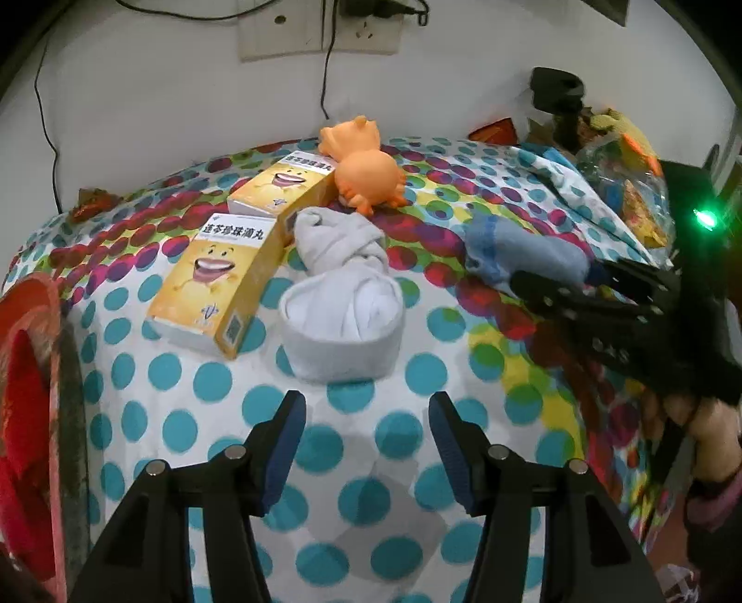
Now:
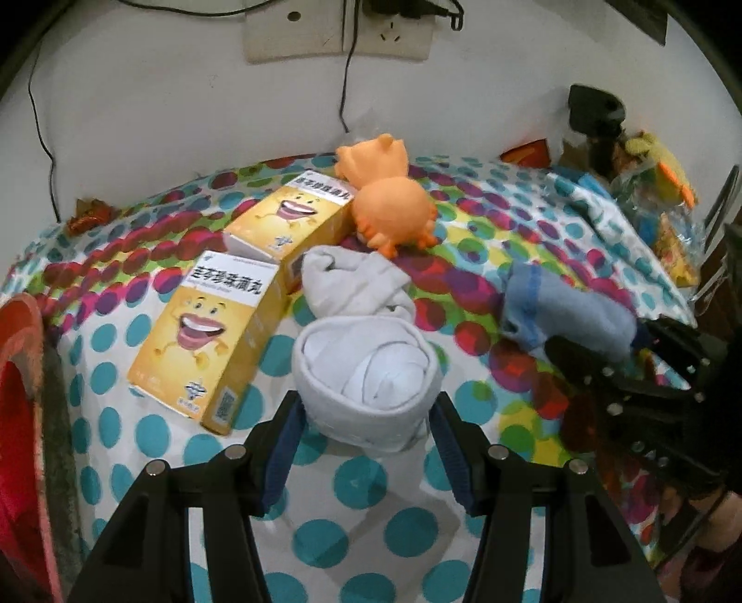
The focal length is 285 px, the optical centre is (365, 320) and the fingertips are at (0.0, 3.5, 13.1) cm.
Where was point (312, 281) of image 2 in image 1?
[302, 234]
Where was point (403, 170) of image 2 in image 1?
[376, 145]
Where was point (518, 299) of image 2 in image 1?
[476, 240]
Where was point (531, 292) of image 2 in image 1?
[487, 234]
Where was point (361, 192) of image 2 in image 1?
[341, 164]
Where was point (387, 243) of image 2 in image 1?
[365, 203]
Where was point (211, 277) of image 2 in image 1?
[220, 231]
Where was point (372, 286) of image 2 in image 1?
[349, 238]
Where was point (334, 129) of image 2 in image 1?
[316, 117]
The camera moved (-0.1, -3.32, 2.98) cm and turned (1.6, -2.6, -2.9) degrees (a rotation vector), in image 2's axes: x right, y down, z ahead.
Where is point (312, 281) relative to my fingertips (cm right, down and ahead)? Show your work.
Same point in image 1: (302, 234)
Lens distortion: too large to triangulate
Depth by eye ≈ 13.6 cm
Right of the camera = (x − centre x) × depth / focal length = (312 − 365) × 13.6 / 285 = -2.5 cm
Down from the camera = (y − centre y) × depth / focal length = (281 − 320) × 13.6 / 285 = -1.9 cm
Offset = (right, down, depth) − fingertips = (-2.5, -1.9, 13.6) − (0.0, 3.5, 13.1) = (-2.5, -5.4, 0.5) cm
Would the fingertips close on that exact spot? no
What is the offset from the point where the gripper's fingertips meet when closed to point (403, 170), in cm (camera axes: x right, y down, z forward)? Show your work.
Same point in image 1: (376, 145)
Lens distortion: too large to triangulate
Depth by eye ≈ 16.3 cm
Right of the camera ≈ 2.4 cm
Down from the camera ≈ -9.5 cm
Offset = (right, down, depth) − fingertips = (2.4, -9.5, 16.3) − (0.0, 3.5, 13.1) = (2.4, -13.0, 3.2) cm
Would the fingertips close on that exact spot? no
